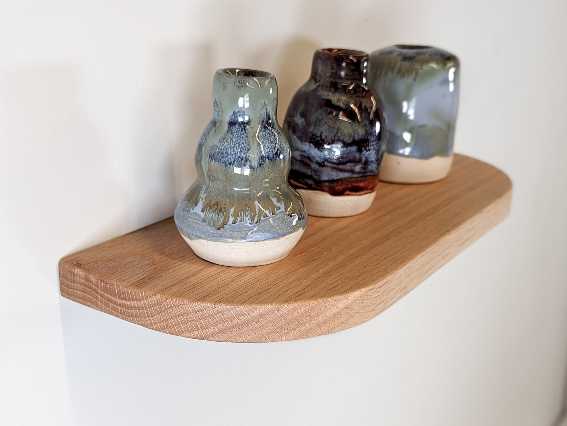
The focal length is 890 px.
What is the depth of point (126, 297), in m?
0.486
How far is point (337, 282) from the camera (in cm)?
50.2
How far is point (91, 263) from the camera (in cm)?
50.3
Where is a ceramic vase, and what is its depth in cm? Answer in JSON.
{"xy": [242, 177], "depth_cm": 49.4}
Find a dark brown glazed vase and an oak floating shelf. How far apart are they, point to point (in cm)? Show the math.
Dark brown glazed vase: at (336, 135), depth ≈ 55.3 cm
Oak floating shelf: at (300, 280), depth ≈ 50.3 cm
Offset across the image ≈ 9.0 cm
Depth offset = 55.3 − 50.3 = 5.0 cm
Straight-line distance = √(offset across the image² + depth offset²) = √(9.0² + 5.0²) = 10.3 cm
